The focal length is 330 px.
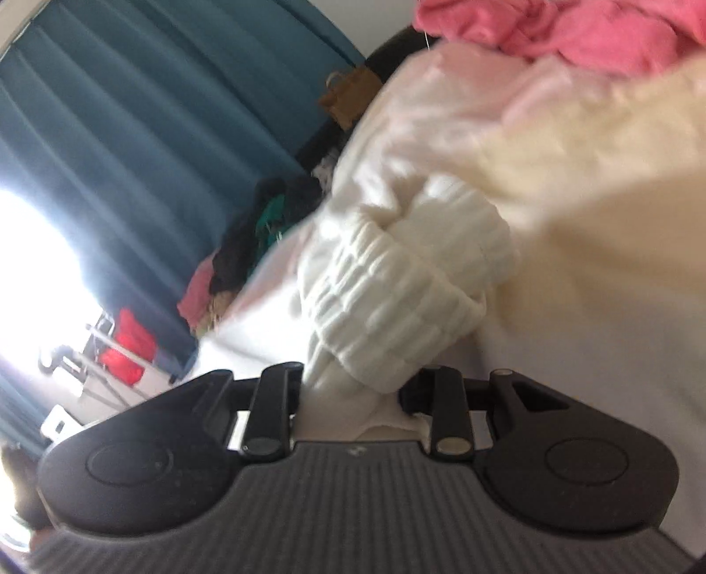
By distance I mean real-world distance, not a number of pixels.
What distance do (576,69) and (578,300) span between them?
0.29m

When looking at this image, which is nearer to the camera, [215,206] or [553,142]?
[553,142]

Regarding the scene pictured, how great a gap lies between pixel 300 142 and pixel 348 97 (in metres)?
0.38

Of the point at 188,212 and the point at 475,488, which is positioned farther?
the point at 188,212

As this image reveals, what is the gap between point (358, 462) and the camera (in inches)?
2.19

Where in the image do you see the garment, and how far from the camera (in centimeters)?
(595,220), 17.8 centimeters

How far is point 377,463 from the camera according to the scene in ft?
0.18

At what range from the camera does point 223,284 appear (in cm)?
114.7

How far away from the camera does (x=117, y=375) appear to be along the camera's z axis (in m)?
1.01

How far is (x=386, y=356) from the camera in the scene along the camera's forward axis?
0.305 ft

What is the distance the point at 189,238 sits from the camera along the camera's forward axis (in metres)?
1.37

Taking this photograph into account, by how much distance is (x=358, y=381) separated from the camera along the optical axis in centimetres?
9.5

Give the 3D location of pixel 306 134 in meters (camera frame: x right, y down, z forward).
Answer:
(-0.272, -0.731, 1.549)

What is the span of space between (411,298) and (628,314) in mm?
144

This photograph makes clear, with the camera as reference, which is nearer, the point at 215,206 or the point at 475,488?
the point at 475,488

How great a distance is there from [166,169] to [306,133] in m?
0.72

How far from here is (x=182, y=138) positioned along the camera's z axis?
128.0cm

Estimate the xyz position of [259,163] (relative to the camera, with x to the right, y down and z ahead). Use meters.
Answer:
(-0.487, -0.558, 1.480)
